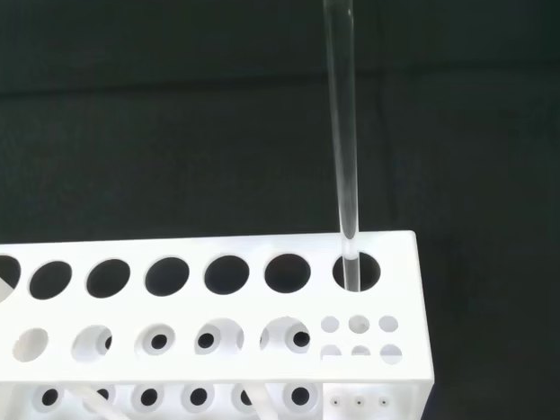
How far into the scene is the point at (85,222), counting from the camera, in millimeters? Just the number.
394

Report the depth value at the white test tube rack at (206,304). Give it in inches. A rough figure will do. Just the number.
10

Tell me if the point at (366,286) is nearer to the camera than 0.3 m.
Yes.

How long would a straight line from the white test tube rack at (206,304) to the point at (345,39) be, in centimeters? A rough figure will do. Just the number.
14

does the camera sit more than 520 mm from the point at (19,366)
No.

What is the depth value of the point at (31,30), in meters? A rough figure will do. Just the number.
0.53

